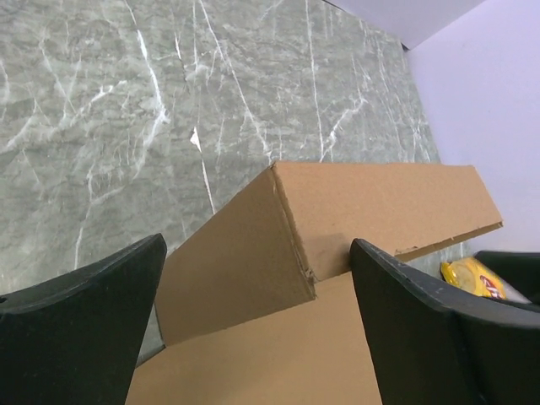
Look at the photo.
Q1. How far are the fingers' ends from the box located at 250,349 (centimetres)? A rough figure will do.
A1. 21cm

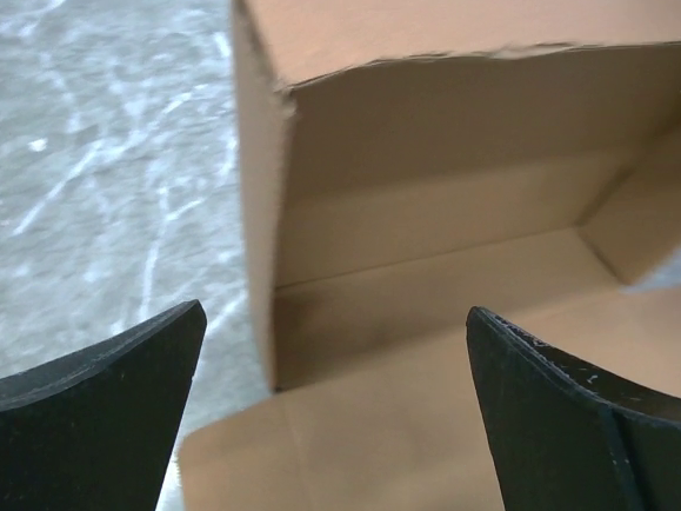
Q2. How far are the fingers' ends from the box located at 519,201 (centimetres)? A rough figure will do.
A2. 17cm

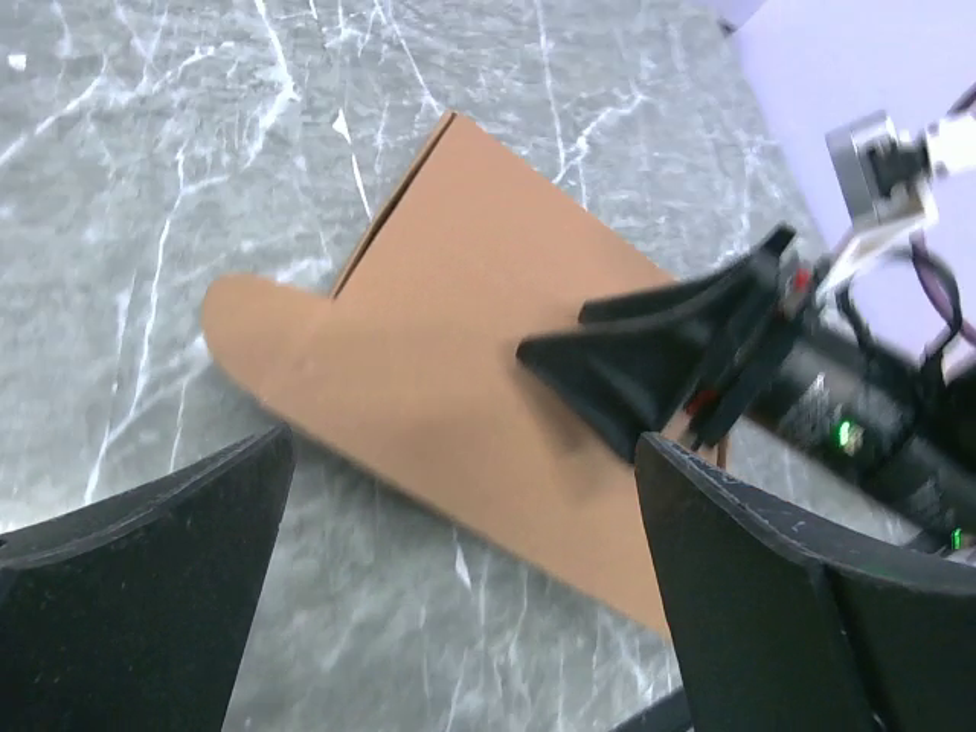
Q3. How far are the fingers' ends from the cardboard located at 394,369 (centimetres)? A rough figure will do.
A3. 14cm

